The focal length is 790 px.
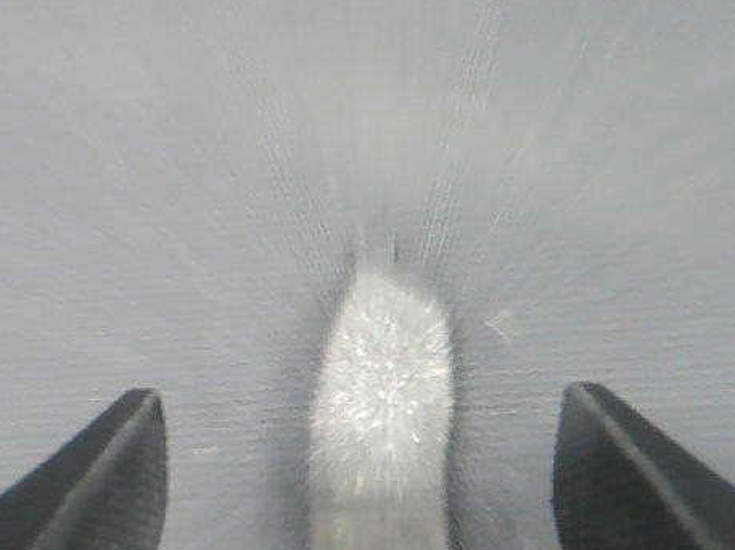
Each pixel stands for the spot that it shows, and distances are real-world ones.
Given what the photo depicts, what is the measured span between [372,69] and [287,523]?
0.14 meters

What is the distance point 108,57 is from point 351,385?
12.8 centimetres

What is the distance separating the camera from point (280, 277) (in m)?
0.24

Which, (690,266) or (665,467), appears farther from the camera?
(690,266)

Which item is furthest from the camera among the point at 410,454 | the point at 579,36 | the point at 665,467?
the point at 579,36

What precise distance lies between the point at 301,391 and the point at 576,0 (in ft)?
0.47

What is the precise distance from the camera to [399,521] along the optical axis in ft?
0.71

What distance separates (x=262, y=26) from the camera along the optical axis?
0.24 meters

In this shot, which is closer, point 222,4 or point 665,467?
point 665,467

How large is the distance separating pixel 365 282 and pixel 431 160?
42 millimetres

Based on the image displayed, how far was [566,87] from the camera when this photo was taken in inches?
9.28

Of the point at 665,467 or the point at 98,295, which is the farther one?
the point at 98,295

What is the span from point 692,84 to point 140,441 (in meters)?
0.20

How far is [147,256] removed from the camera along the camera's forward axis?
0.24 meters

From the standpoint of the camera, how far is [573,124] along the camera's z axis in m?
0.23

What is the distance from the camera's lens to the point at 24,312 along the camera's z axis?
24.0 centimetres

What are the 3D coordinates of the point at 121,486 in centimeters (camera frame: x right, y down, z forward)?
(-3.0, 2.6, 9.8)

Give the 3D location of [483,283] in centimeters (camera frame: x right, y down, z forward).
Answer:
(3.4, 0.3, 23.2)

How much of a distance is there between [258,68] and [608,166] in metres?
0.11

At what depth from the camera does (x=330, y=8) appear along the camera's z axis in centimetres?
24.4

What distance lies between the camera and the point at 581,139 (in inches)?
9.21

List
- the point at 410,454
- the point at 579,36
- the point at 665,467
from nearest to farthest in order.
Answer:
the point at 665,467 < the point at 410,454 < the point at 579,36

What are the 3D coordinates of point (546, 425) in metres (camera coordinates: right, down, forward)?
(0.050, 0.042, 0.227)
